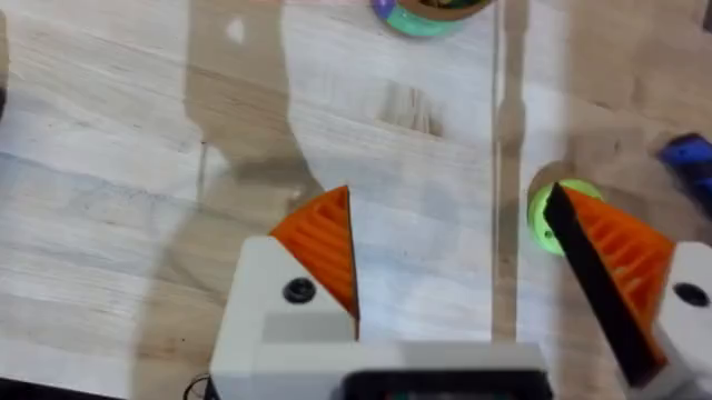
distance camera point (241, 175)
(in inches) Its depth is about 17.1 inches.
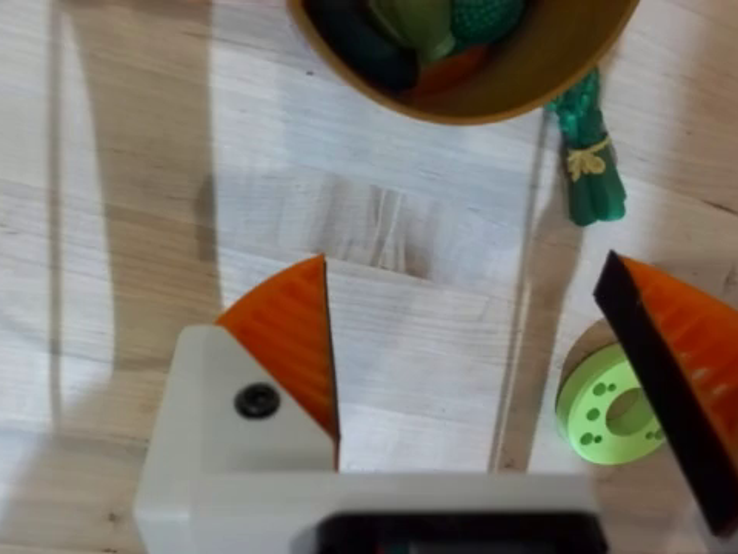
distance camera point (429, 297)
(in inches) Its depth is about 13.5 inches.
